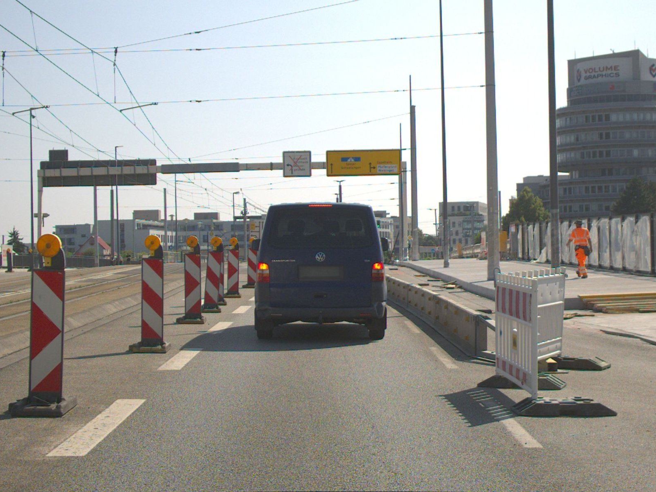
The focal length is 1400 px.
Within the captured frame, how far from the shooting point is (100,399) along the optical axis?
12778 mm

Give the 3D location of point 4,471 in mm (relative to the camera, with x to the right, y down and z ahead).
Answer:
(-2026, 1400, 8813)

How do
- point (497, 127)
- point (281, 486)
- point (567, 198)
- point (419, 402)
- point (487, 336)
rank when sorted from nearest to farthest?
point (281, 486), point (419, 402), point (487, 336), point (567, 198), point (497, 127)

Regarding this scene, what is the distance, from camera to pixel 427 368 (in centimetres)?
1608

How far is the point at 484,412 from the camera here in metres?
12.0

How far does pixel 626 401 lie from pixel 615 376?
2.52 meters

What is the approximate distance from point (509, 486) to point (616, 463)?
115 centimetres

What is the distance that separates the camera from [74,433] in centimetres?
1079

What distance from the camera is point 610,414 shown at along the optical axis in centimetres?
1153

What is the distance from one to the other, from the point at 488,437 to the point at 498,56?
3313 centimetres

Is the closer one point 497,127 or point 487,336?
point 487,336

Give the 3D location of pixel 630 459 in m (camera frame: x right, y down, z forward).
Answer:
(2.07, 1.45, 9.59)

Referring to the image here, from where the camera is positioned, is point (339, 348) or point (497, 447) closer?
point (497, 447)

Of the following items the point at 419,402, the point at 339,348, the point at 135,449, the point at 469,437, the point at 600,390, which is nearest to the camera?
the point at 135,449

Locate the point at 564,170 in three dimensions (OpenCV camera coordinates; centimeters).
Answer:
(528, -167, 3134)

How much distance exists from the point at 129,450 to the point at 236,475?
129 cm

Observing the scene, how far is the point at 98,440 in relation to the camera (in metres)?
10.3

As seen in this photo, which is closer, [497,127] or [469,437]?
[469,437]

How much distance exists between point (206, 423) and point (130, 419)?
648 millimetres

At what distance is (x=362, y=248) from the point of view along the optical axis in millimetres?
19095

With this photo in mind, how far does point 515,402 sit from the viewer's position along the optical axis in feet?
41.9

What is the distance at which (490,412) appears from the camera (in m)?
12.0

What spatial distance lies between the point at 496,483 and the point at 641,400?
15.9 feet
